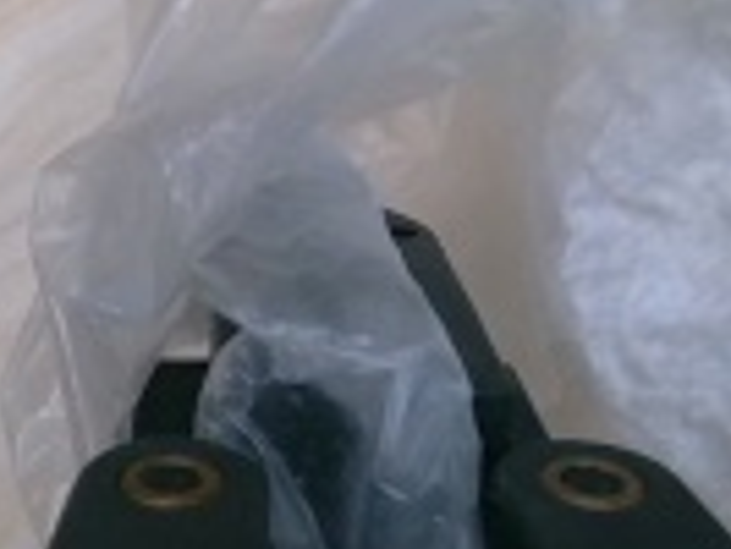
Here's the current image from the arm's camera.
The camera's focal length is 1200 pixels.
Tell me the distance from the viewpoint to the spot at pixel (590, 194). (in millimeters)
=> About 126 mm from the camera.
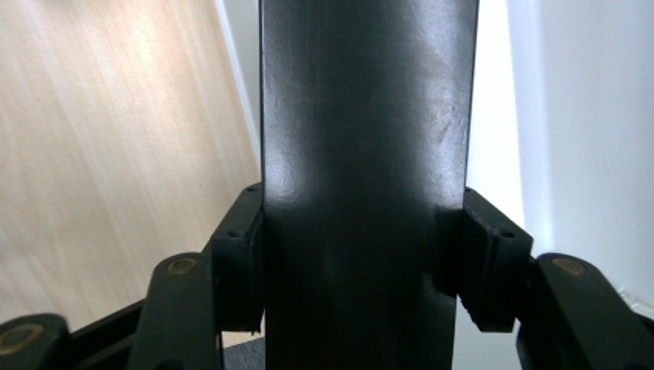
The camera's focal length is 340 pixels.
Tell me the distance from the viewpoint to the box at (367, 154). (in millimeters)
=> About 81 mm from the camera.
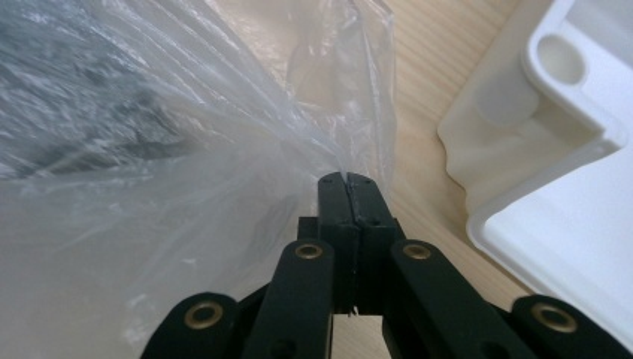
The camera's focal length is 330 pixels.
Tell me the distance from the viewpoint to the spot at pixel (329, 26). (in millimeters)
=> About 171 mm from the camera.
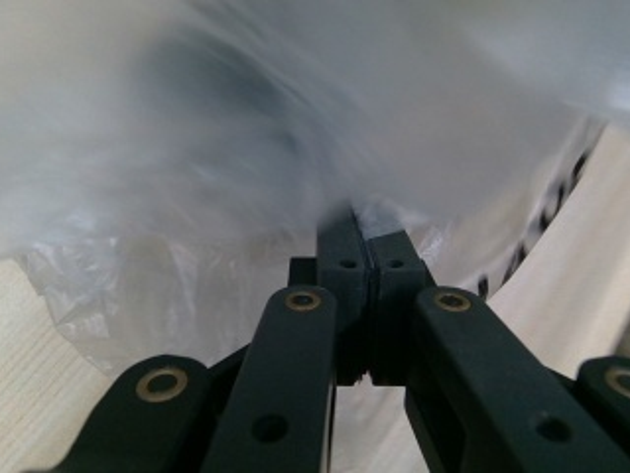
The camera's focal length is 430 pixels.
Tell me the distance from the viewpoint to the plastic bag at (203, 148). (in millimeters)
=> About 136 mm from the camera.
